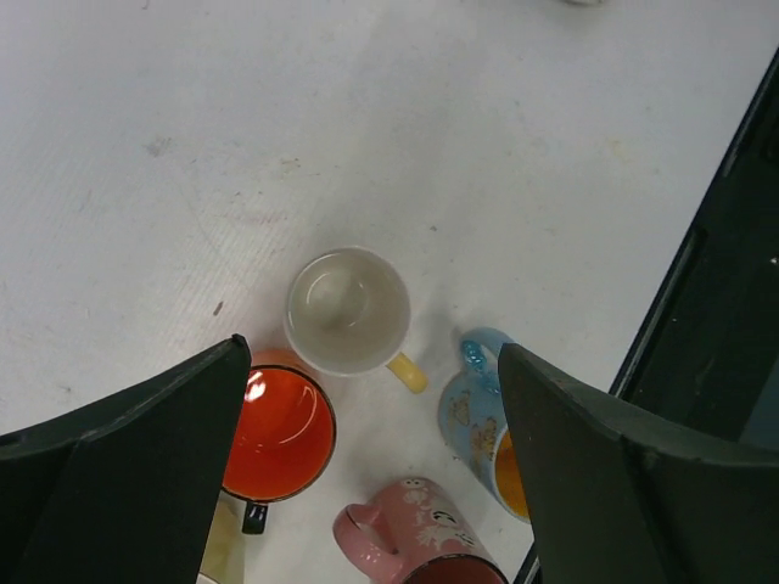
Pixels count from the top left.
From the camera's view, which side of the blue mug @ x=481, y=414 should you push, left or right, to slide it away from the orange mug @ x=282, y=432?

Left

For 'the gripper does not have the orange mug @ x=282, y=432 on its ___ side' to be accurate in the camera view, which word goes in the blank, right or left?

Right

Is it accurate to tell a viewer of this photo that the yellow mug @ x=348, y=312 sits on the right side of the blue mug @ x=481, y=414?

No

